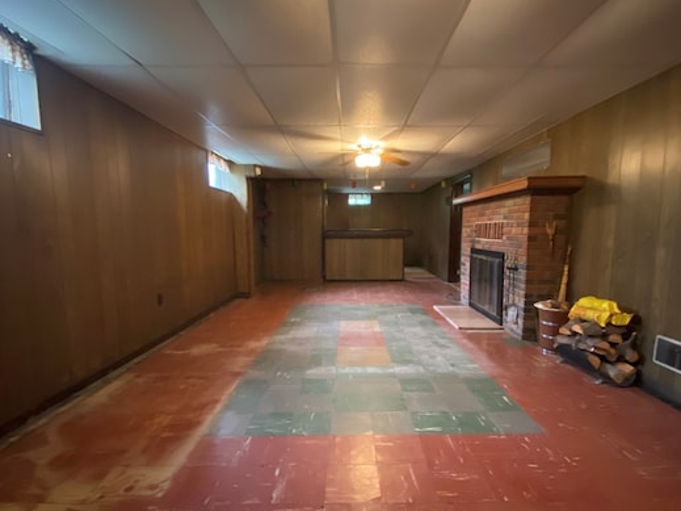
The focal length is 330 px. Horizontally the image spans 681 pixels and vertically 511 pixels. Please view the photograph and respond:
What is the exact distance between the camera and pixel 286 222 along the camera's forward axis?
24.3 ft

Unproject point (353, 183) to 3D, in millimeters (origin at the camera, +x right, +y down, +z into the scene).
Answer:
(314, -1620, 7606)

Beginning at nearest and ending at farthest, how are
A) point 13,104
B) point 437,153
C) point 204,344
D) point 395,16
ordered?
1. point 395,16
2. point 13,104
3. point 204,344
4. point 437,153

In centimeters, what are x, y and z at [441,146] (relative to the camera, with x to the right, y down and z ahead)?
(130, -138, 427)

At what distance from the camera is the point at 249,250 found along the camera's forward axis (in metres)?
5.79

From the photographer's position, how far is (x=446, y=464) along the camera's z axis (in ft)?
5.21

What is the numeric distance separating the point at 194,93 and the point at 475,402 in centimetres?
310

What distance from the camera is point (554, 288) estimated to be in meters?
3.35

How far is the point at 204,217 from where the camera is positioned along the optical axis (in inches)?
179

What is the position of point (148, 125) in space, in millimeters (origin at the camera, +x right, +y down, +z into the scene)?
(-1821, -1227, 3253)

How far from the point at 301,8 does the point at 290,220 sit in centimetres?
582

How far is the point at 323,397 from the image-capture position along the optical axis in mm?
2260

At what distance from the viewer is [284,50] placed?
2037 mm

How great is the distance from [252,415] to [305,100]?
2.40m

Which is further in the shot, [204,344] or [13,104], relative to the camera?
[204,344]

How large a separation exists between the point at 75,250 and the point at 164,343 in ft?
4.53

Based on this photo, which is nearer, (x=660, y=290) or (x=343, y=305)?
(x=660, y=290)

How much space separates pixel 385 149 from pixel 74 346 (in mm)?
3800

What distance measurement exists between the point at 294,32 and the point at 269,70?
1.55ft

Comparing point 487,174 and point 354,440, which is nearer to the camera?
point 354,440

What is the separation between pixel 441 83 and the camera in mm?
2446

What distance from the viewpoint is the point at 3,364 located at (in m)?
1.86

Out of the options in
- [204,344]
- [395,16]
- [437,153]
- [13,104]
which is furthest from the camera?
[437,153]
